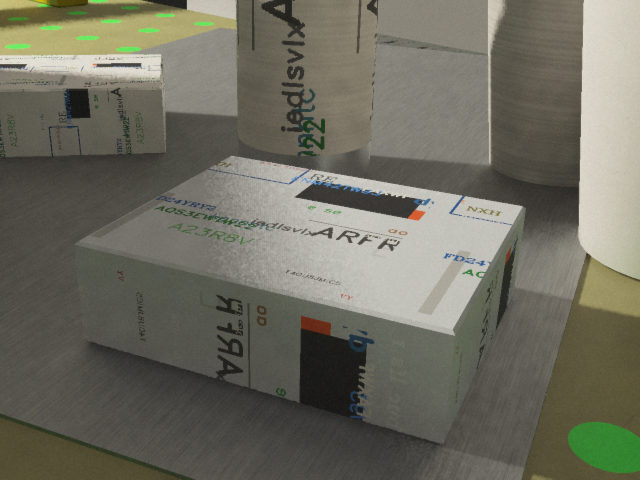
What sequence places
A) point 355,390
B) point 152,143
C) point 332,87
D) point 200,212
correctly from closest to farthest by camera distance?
point 355,390 → point 200,212 → point 332,87 → point 152,143

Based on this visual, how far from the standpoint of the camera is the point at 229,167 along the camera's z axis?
0.24 m

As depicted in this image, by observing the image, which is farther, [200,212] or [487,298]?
[200,212]

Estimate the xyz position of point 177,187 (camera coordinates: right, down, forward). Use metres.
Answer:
(-0.040, -0.015, 0.222)

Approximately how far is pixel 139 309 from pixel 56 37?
449 millimetres

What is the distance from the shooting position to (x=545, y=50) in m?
0.29

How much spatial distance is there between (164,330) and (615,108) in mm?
141

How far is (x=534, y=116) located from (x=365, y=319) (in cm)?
17.2

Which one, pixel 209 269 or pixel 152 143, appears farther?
pixel 152 143

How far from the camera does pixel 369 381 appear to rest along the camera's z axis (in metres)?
0.17

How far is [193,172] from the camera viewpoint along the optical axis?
31.7 centimetres

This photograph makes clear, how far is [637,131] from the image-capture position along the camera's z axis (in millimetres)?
222

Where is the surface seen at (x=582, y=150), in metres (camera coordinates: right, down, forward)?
(0.084, -0.029, 0.251)

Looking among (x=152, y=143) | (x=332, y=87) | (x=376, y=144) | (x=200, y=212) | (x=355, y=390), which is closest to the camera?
(x=355, y=390)

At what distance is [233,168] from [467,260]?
8.5 centimetres

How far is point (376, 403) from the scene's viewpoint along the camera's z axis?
6.65 inches

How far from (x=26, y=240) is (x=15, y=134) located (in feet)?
0.28

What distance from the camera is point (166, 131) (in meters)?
0.37

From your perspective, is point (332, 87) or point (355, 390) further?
point (332, 87)

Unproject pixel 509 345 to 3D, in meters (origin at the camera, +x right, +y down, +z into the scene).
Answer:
(0.049, 0.027, 0.204)

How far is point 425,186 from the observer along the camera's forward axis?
310 mm

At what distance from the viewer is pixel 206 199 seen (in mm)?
215

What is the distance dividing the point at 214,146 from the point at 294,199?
0.463ft
